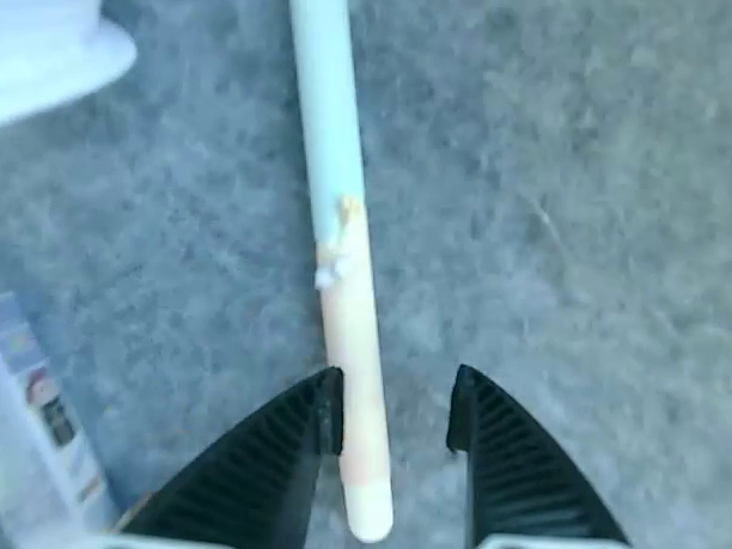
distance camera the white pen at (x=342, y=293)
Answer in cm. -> 12.2 cm, roughly.
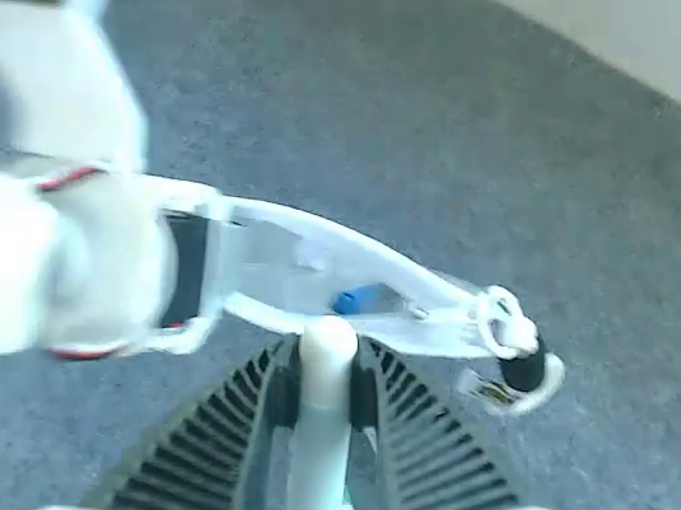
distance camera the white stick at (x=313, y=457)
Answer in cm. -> 12.7 cm, roughly.
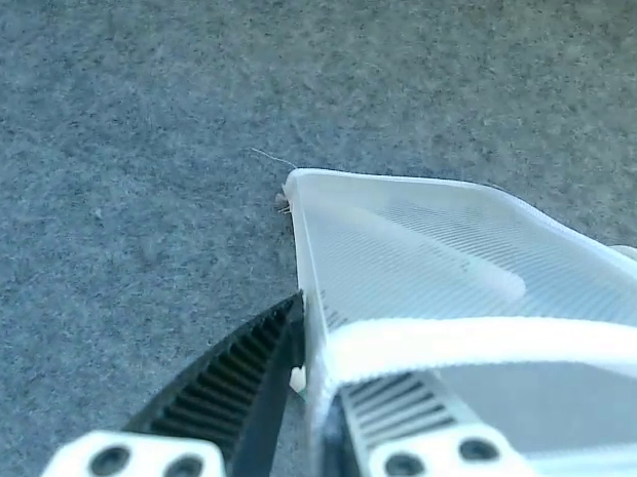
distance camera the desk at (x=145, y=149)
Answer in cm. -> 29.0 cm, roughly.
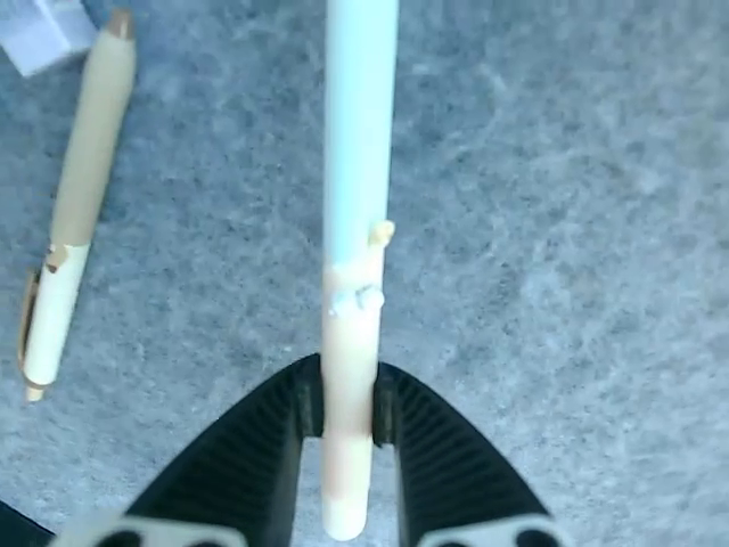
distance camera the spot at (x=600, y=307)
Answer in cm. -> 15.8 cm, roughly.
